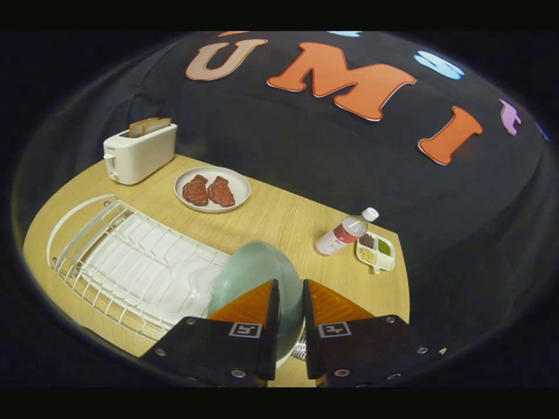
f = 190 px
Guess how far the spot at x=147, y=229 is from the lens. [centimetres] Close to 32.8 centimetres.
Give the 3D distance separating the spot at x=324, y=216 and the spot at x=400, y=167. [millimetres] The distance is about 296 millimetres.
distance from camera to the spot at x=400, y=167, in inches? Estimated at 18.6 inches.
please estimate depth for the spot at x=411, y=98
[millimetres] Maybe 313 millimetres.
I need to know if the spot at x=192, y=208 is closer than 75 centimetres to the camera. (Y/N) Y.
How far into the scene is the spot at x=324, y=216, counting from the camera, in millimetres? Maybe 556 millimetres.
